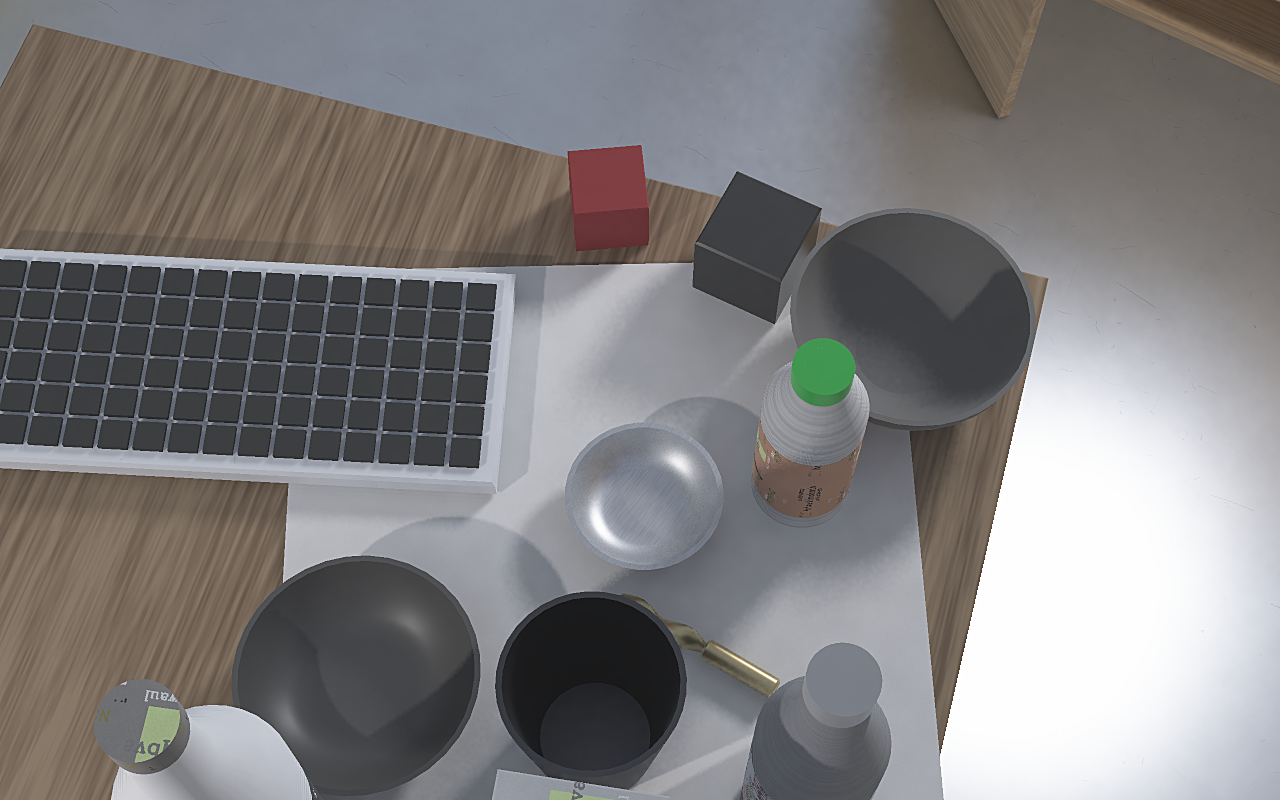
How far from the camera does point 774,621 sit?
99.1 cm

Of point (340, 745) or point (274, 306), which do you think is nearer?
point (340, 745)

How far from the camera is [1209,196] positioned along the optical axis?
2.203 meters

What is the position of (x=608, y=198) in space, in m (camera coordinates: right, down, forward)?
(-0.018, -0.113, 1.053)

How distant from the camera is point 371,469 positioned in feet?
3.320

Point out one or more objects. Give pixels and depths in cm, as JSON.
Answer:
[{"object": "cube", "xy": [608, 198], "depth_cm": 105.3}]

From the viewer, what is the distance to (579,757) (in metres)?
0.956

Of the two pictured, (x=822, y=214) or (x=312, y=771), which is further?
(x=822, y=214)

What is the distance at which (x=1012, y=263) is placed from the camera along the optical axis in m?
1.025

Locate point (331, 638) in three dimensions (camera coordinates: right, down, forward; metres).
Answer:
(-0.161, 0.124, 0.982)

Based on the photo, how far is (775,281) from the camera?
3.347 ft

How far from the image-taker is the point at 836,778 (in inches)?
31.29

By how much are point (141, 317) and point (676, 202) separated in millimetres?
311

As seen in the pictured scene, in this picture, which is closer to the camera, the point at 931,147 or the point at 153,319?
the point at 153,319

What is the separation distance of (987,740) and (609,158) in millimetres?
1060

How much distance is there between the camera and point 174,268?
106.0cm

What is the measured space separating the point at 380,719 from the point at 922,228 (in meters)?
0.397

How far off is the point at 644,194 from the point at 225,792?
0.455 metres
